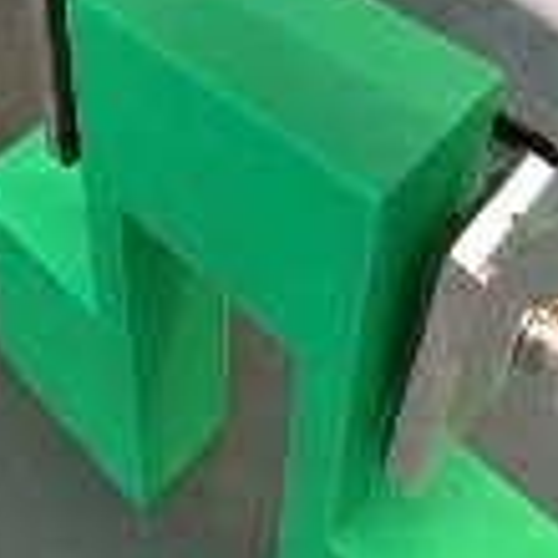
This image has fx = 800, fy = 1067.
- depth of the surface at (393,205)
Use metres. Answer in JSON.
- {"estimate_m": 0.105}
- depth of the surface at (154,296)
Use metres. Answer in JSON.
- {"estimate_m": 0.160}
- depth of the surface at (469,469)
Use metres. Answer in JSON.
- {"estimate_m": 0.148}
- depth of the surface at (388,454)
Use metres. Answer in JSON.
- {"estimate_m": 0.132}
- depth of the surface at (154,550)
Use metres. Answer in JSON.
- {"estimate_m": 0.184}
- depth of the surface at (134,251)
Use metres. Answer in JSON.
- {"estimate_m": 0.149}
